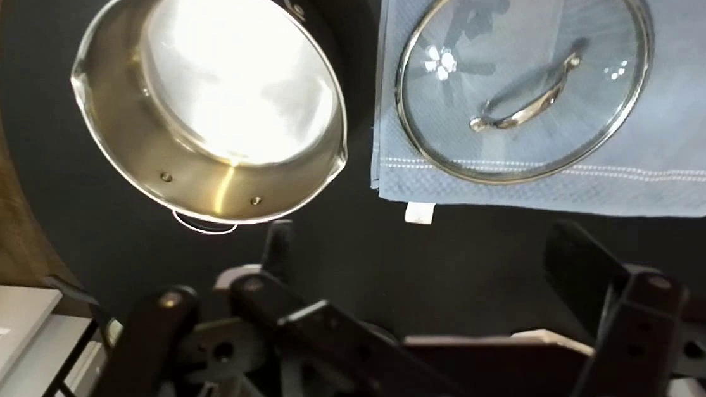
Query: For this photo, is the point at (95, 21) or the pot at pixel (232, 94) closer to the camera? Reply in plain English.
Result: Of the point at (95, 21) and the pot at pixel (232, 94), the one in front from the camera's view is the point at (95, 21).
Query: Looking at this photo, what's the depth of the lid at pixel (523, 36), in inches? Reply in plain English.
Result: The depth of the lid at pixel (523, 36) is 18.6 inches.
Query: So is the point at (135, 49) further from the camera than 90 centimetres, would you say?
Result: No.
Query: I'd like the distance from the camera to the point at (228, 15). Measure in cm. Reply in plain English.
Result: The distance between the lens and the point at (228, 15) is 48.1 centimetres.
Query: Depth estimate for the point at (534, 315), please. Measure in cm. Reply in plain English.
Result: The z-distance from the camera to the point at (534, 315) is 73.4 centimetres.
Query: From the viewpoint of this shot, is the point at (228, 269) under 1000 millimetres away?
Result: Yes.
